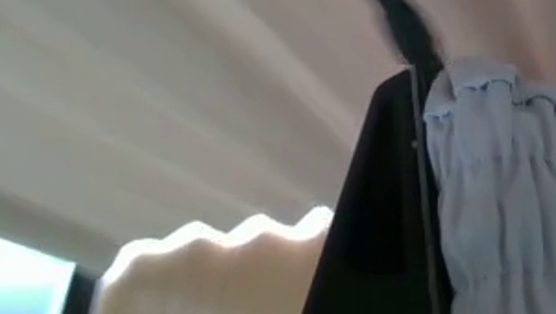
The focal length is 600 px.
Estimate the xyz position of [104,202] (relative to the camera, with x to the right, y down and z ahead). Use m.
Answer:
(-0.348, 0.087, 1.325)

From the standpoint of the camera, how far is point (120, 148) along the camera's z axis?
1.09 metres

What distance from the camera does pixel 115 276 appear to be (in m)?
1.70

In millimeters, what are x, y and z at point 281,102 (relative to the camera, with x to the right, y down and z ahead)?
(5, -86, 937)

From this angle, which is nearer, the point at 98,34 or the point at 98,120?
the point at 98,34

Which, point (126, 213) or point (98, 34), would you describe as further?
point (126, 213)

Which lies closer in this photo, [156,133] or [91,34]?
[91,34]

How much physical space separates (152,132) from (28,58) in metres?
0.23

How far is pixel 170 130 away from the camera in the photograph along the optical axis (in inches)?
39.80

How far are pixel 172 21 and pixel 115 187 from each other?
55.3 centimetres

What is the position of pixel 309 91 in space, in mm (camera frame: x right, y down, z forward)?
(42, -92, 835)

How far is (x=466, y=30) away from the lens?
0.71 meters

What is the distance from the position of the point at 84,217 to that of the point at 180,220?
0.643 feet

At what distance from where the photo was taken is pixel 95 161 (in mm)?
1150

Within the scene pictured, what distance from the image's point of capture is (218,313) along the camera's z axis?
1472mm

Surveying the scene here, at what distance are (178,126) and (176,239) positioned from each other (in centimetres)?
63.7

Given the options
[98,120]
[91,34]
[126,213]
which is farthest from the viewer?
[126,213]

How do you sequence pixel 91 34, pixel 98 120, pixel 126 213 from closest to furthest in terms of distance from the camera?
pixel 91 34, pixel 98 120, pixel 126 213

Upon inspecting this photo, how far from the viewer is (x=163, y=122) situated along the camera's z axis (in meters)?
0.98

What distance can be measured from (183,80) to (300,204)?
1.533 ft

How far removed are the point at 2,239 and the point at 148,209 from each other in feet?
1.00

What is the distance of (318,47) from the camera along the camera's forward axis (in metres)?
0.75

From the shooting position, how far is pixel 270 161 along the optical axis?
3.545 feet
